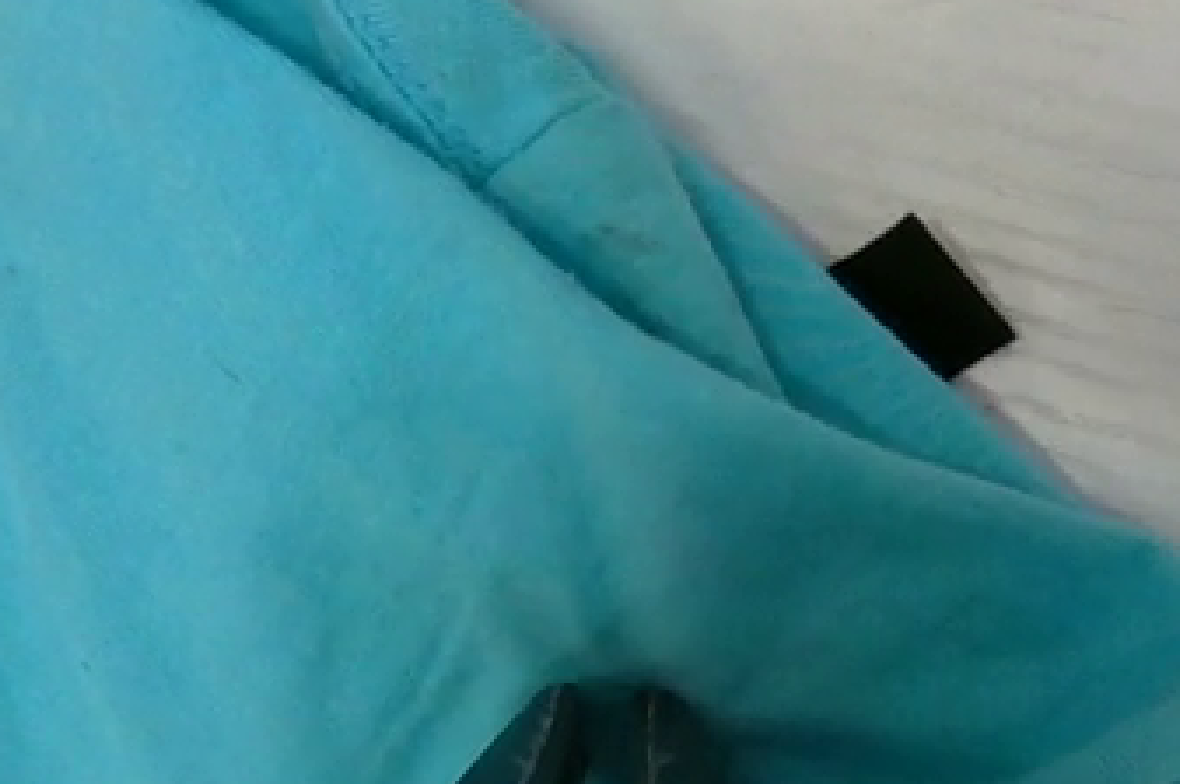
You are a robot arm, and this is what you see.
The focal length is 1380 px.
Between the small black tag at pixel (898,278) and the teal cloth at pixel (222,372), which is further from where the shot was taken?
teal cloth
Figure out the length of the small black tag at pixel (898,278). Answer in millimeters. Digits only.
15
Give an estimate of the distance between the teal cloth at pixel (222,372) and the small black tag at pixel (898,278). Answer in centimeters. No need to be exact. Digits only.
8
